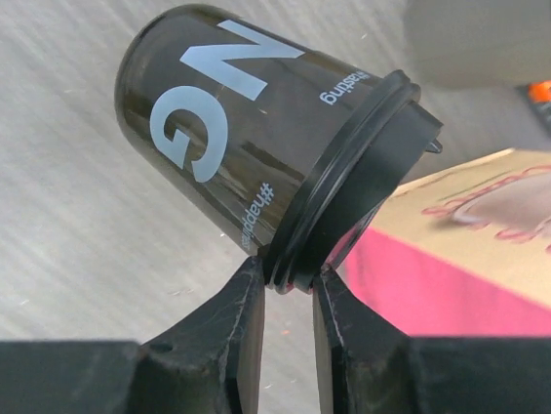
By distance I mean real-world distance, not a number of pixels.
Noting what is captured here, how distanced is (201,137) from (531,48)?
0.799 feet

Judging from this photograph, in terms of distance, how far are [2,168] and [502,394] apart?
0.306 m

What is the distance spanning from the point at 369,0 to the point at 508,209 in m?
0.196

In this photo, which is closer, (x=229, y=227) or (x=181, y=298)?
(x=229, y=227)

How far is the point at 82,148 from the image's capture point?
284 mm

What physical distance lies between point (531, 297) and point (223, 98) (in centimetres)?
16.5

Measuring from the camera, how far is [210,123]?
0.128 m

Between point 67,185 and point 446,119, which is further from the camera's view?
point 446,119

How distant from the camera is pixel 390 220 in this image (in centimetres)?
31.3

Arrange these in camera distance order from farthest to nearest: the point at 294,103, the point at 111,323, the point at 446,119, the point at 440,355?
the point at 446,119
the point at 111,323
the point at 294,103
the point at 440,355

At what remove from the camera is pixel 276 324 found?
0.360 metres

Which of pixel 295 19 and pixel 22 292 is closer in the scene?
pixel 22 292

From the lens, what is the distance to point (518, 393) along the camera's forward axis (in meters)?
0.030

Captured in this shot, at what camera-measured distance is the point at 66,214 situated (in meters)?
0.288

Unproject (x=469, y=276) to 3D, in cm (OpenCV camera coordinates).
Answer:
(10.6, 3.8, 22.3)

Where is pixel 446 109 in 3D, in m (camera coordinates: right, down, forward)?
(0.159, -0.090, 0.385)

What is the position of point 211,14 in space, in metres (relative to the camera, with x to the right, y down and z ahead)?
(-0.022, -0.065, 0.145)

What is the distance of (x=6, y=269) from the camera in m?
0.281

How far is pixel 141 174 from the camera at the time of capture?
0.984ft

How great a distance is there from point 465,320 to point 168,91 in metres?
0.202

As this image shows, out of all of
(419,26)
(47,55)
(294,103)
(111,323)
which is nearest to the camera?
(294,103)

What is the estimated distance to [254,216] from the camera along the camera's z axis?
123mm
